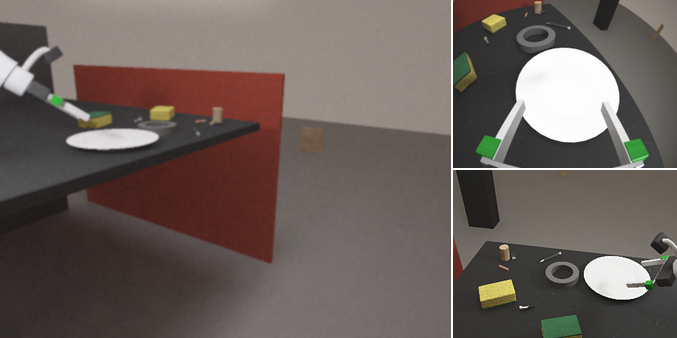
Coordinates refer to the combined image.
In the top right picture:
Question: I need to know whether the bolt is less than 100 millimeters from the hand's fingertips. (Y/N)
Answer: N.

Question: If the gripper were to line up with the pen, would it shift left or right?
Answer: left

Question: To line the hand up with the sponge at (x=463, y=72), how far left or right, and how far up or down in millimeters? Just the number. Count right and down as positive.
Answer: -244, -35

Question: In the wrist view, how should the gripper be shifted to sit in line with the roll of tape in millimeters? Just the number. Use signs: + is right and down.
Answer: -71, -65

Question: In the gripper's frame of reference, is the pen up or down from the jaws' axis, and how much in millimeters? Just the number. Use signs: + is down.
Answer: -129

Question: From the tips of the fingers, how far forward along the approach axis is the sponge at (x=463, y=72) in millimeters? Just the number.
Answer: 59

